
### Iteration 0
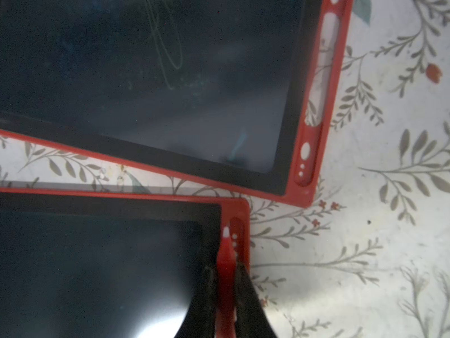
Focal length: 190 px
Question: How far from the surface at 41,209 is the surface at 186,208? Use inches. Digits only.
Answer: 3


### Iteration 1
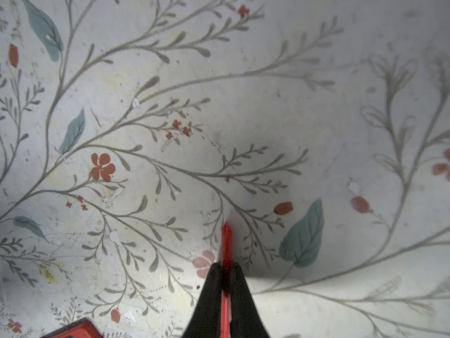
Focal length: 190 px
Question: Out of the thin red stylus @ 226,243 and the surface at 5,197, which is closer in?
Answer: thin red stylus @ 226,243

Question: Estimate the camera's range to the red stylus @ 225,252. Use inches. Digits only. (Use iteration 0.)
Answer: 4

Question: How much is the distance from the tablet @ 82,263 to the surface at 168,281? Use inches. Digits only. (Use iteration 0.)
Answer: 2


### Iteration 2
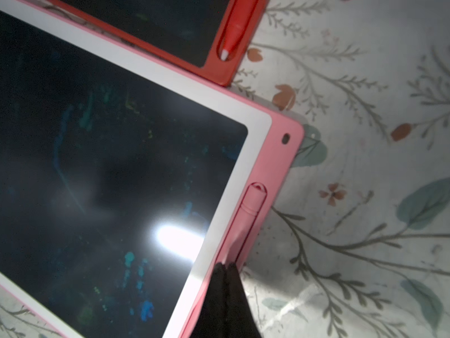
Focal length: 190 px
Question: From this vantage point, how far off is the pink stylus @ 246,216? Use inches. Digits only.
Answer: 4

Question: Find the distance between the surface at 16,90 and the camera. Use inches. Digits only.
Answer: 5


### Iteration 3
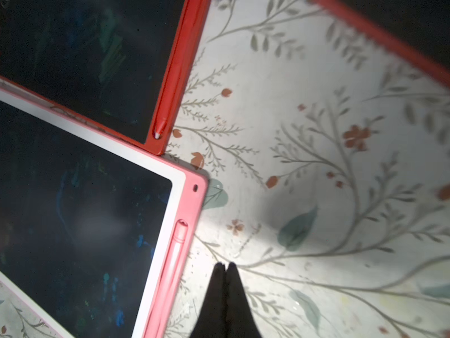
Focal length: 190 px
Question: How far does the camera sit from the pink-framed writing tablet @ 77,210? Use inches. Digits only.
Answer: 7

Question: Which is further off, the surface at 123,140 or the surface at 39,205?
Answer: surface at 39,205


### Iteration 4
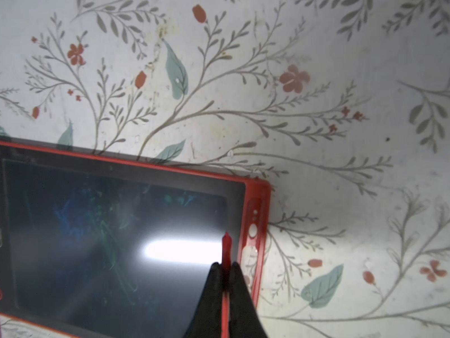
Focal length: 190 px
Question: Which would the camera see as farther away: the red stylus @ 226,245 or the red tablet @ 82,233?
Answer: red tablet

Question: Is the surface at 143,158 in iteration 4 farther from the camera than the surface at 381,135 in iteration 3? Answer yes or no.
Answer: yes


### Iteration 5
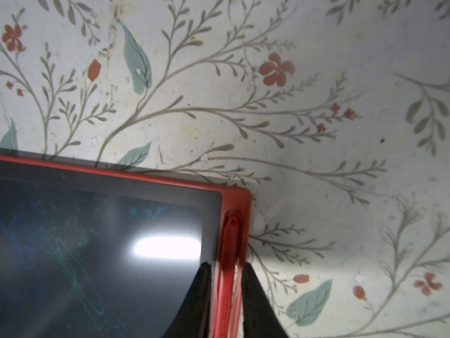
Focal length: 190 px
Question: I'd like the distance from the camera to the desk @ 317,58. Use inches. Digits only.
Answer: 3

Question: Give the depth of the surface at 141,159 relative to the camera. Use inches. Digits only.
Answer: 4

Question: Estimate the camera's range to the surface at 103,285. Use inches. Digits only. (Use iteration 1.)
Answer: 5

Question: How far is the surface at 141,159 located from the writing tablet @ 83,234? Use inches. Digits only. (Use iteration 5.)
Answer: 2

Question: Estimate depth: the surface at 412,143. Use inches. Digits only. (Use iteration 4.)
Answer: 4

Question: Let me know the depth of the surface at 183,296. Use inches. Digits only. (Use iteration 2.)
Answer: 4

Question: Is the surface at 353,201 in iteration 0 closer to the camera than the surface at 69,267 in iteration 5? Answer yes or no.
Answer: yes

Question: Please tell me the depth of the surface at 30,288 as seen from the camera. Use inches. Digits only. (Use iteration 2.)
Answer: 5

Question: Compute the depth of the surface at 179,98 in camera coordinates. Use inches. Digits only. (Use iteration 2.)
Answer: 4

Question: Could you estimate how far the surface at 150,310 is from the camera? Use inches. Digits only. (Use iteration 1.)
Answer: 5

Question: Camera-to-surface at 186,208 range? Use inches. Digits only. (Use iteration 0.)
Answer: 4

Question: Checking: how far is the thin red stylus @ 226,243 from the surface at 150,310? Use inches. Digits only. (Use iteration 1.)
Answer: 3

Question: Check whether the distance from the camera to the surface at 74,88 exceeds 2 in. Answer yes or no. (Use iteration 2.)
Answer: yes

